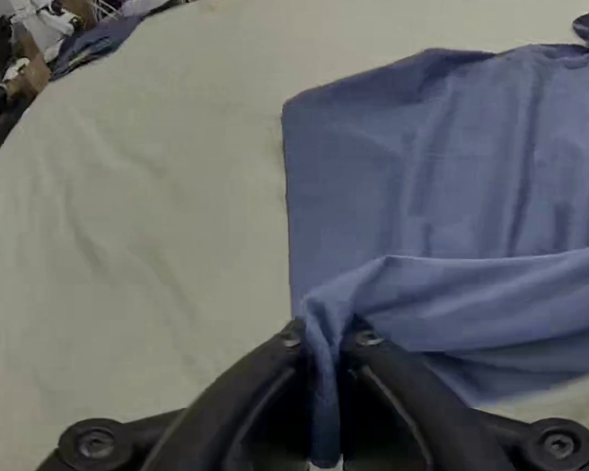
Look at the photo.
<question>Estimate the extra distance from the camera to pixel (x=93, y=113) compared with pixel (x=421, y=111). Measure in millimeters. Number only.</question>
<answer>197</answer>
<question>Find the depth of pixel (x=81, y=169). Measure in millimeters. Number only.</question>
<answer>377</answer>
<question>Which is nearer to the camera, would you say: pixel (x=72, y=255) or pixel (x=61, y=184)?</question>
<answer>pixel (x=72, y=255)</answer>
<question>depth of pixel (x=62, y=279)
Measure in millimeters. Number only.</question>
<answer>287</answer>
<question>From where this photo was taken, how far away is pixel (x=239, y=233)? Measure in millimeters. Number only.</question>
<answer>263</answer>
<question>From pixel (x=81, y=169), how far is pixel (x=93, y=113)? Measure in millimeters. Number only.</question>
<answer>160</answer>
